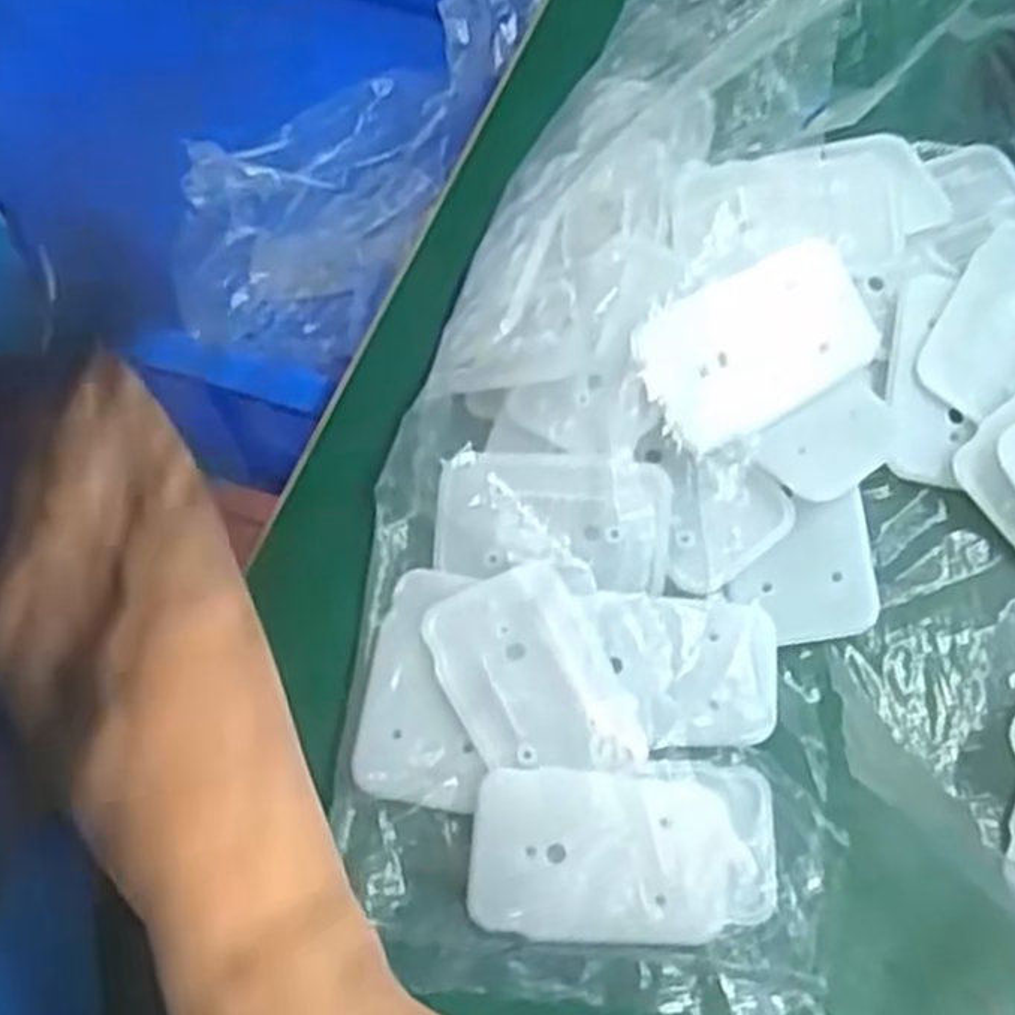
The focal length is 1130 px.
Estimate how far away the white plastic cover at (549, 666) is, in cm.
32.2
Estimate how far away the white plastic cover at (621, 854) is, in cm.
30.3
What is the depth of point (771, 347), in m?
0.332
